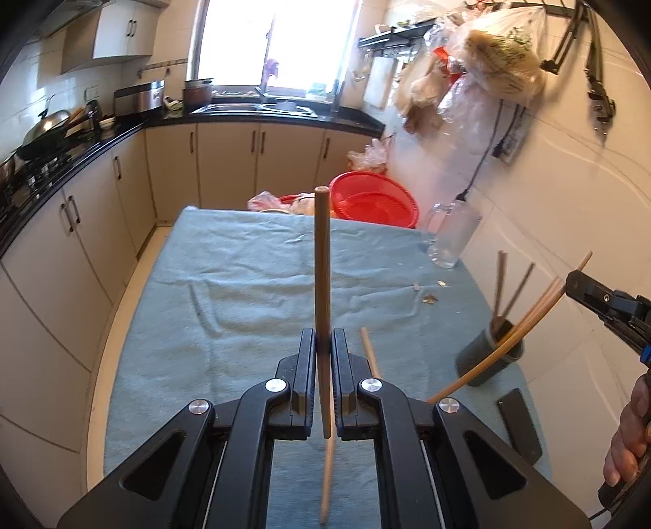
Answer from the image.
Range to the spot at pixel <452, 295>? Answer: 48.9 cm
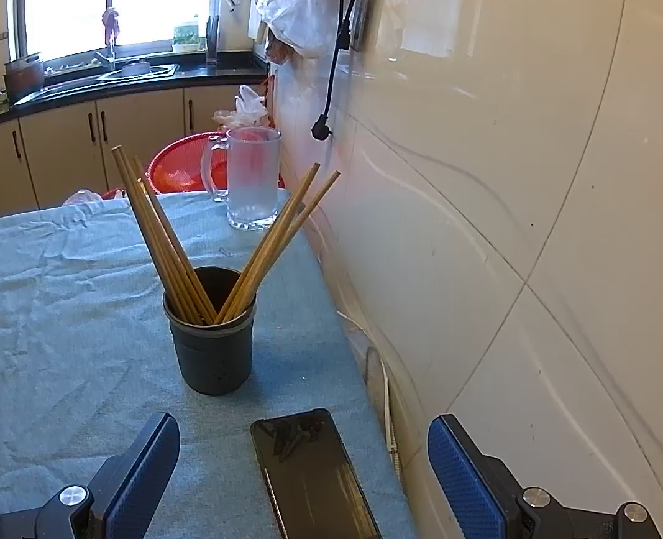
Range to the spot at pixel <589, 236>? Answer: 24.5 cm
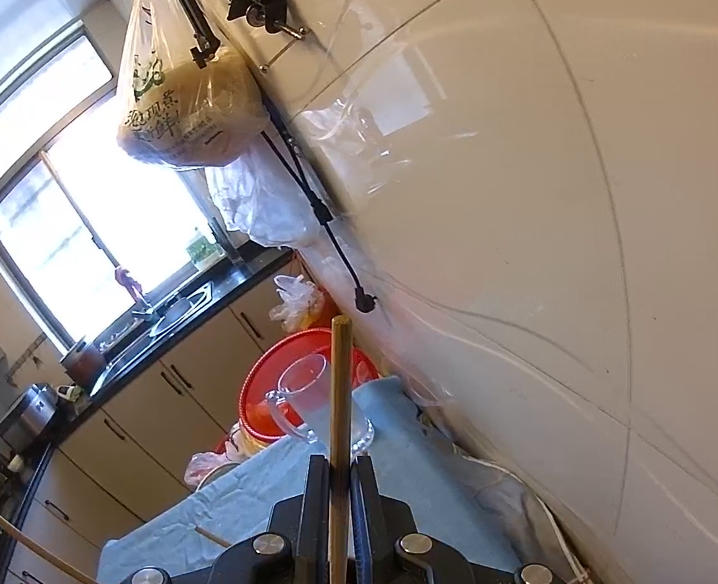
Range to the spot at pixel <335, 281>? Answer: 108.9 cm
